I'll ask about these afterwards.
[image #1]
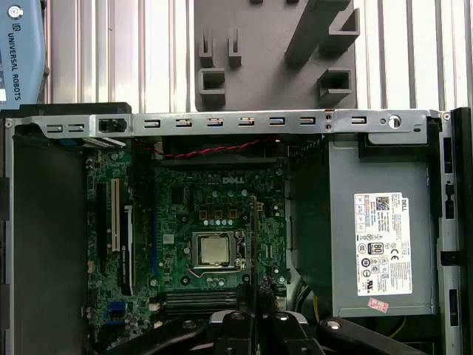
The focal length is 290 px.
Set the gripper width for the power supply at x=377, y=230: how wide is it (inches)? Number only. 3.1
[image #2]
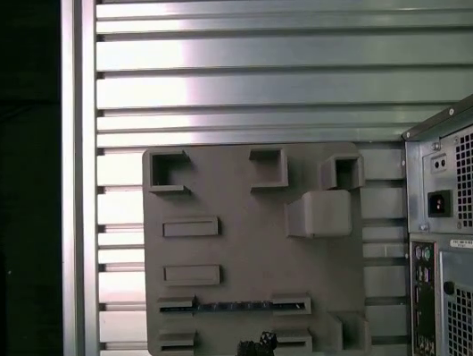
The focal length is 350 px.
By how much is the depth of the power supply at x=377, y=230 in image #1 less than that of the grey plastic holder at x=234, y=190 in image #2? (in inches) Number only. 5.0
